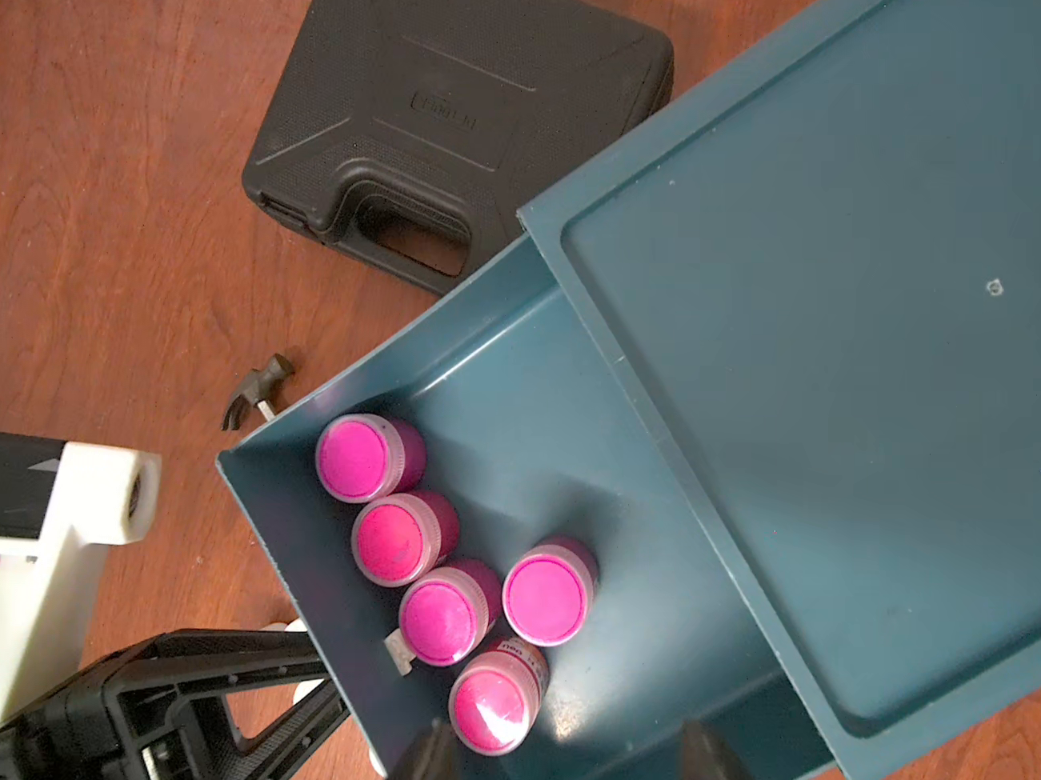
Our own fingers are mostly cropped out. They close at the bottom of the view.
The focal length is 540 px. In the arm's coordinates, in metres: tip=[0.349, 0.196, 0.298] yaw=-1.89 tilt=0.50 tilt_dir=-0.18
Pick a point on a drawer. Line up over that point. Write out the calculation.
Drawer: at (578, 446)
Going straight down, the gripper lands at: (605, 584)
Error right in the picture ≈ -0.012 m
Error up in the picture ≈ 0.060 m
Picture right, in the arm's axes = (cos(yaw), sin(yaw)) = (cos(-1.89), sin(-1.89)) = (-0.314, -0.949)
Picture up, in the arm's axes = (-sin(yaw), cos(yaw)) = (0.949, -0.314)
Move = error right × picture right + error up × picture up = -0.012 × (-0.314, -0.949) + 0.060 × (0.949, -0.314) = (0.061, -0.007) m
Target = tip + move = (0.349, 0.196) + (0.061, -0.007) = (0.410, 0.189) m
Distance to move = √(0.061² + (-0.007)²) = 0.061 m
Lined up to begin with (within 0.02 m)? 0.061 ≥ 0.02, so no
